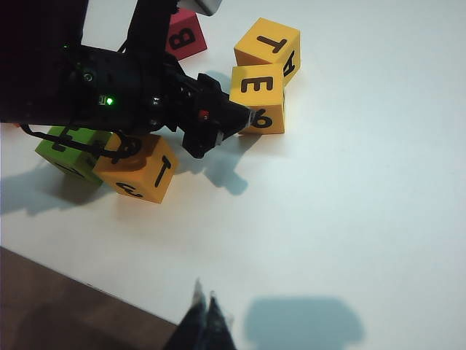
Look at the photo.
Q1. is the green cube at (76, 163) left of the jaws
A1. Yes.

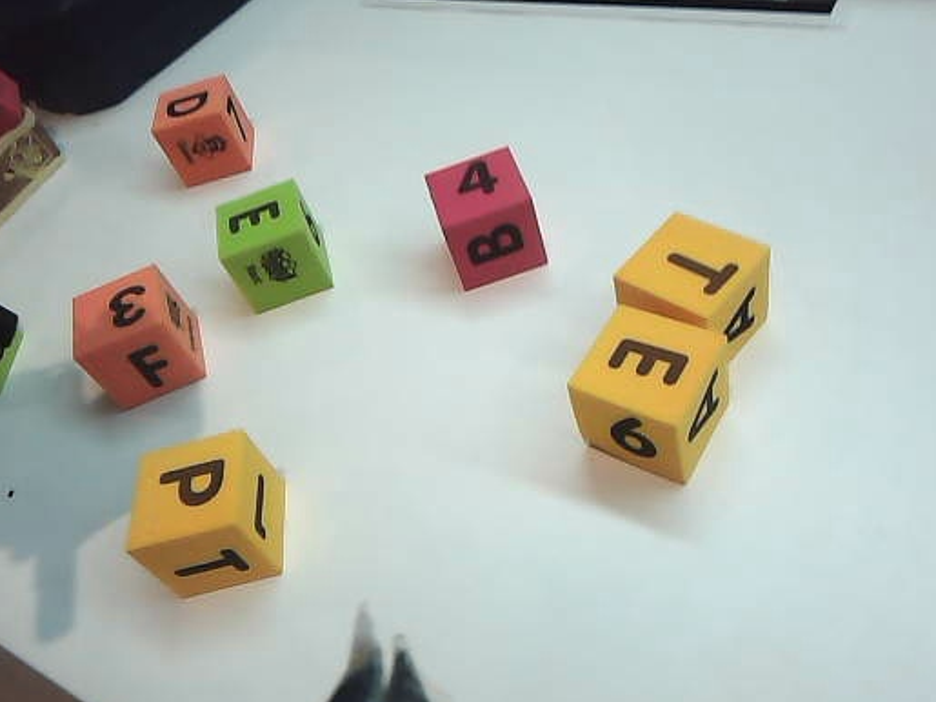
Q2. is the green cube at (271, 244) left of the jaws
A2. Yes.

